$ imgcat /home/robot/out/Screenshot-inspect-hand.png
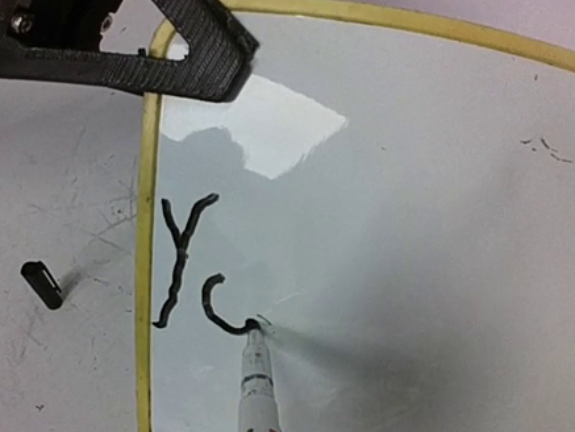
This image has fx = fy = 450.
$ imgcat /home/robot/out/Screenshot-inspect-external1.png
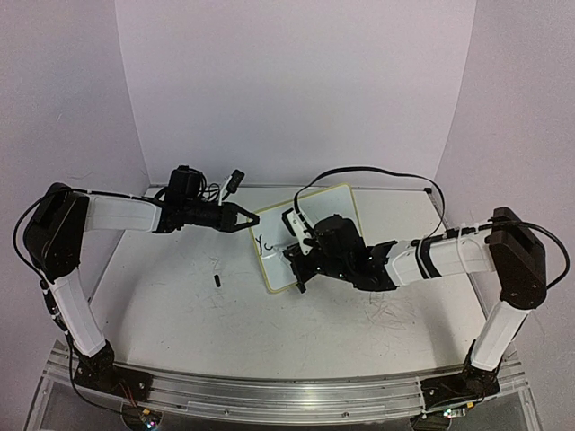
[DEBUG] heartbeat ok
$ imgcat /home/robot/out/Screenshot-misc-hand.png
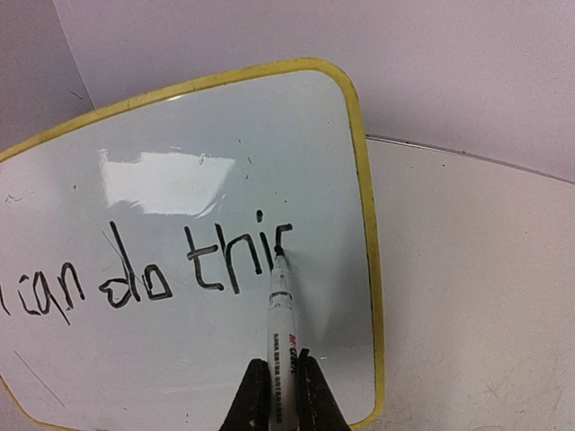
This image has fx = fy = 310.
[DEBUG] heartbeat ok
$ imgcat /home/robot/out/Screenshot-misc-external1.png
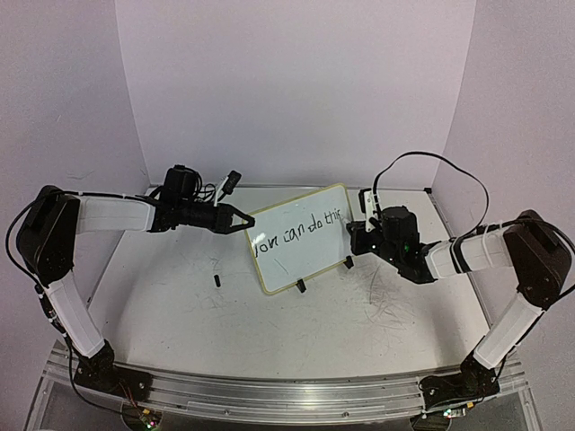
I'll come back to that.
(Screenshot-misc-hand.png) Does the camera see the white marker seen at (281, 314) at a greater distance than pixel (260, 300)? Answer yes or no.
No.
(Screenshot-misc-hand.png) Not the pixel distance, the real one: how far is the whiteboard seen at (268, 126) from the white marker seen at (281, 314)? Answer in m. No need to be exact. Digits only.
0.07
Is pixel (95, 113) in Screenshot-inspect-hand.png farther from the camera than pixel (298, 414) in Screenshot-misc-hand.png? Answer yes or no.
Yes.
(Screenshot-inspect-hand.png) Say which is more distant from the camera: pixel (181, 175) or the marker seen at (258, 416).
pixel (181, 175)
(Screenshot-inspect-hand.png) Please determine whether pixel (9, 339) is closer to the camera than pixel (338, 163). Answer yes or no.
No.
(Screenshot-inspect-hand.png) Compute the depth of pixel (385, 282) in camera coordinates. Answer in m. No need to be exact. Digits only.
0.12
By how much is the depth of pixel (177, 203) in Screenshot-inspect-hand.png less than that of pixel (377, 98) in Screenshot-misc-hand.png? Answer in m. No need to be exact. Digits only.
0.29
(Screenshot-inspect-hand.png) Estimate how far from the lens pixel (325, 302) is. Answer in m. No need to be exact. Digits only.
0.12
